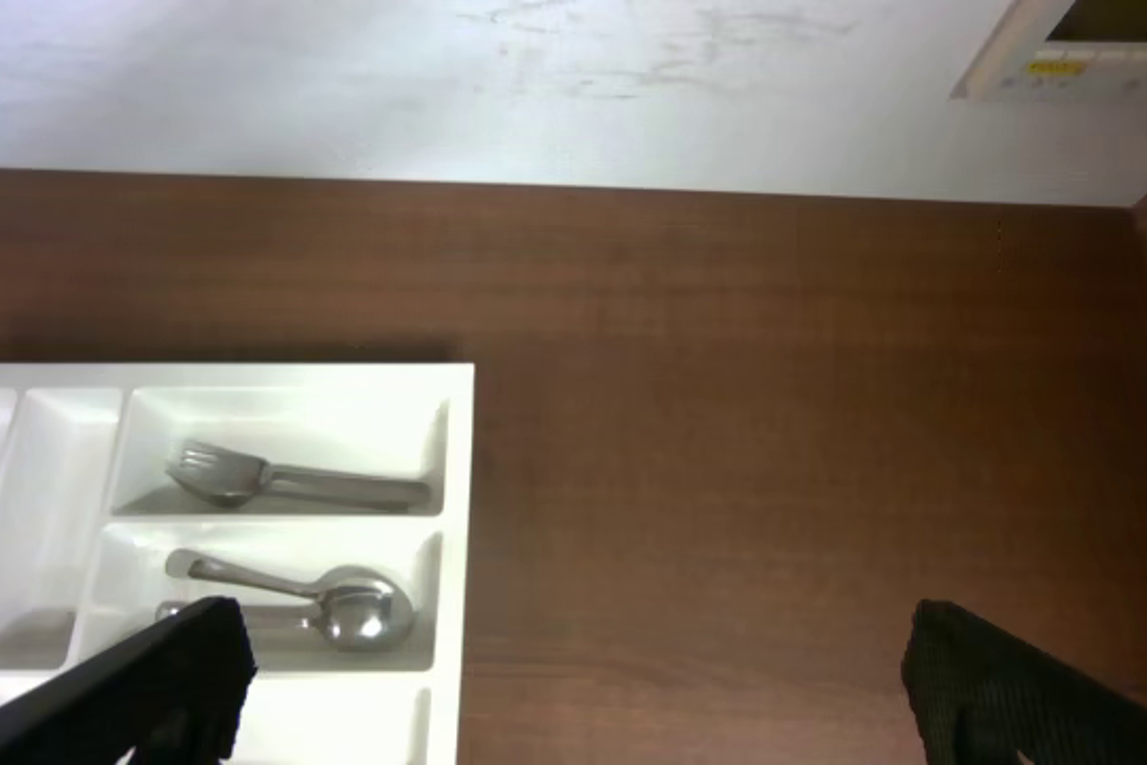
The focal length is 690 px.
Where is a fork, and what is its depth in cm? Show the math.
Pixel: (228, 477)
Endpoints: (169, 466), (407, 510)
Span in pixels = √((407 - 169)² + (510 - 466)²) = 242 px
Real span ≈ 18.8 cm
Distance = focal length × real span / span in pixels = 690 × 18.8 / 242 = 53.6 cm
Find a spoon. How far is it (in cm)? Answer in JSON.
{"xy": [360, 613], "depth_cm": 49.8}
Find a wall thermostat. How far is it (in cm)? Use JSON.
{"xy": [1073, 49], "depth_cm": 46.5}
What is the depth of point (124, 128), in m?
0.595
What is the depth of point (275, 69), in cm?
52.7
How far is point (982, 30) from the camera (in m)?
0.470
